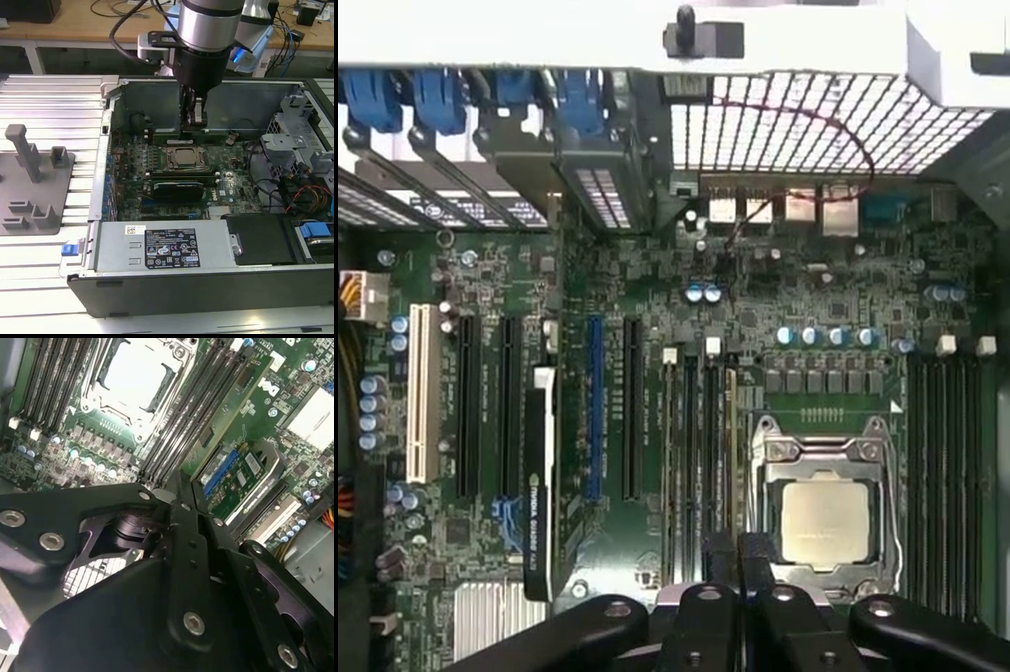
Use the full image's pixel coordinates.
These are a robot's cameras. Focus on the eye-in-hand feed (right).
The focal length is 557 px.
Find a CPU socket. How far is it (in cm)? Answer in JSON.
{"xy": [827, 520], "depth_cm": 27.3}
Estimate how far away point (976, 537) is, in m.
0.28
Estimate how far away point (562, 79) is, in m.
0.16
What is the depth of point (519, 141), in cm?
17.3
